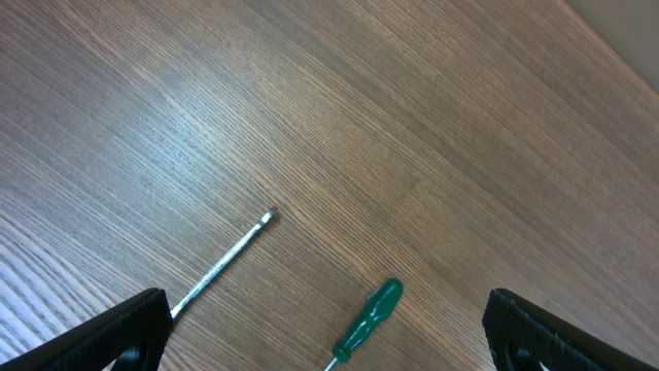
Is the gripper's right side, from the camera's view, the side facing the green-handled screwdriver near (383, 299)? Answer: yes
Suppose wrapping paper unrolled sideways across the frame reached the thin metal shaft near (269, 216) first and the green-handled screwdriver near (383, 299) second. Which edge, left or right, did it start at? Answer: left
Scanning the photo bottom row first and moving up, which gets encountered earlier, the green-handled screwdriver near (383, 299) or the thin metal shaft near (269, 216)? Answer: the green-handled screwdriver
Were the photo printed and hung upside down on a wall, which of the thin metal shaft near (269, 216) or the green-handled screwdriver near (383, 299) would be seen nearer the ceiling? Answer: the green-handled screwdriver
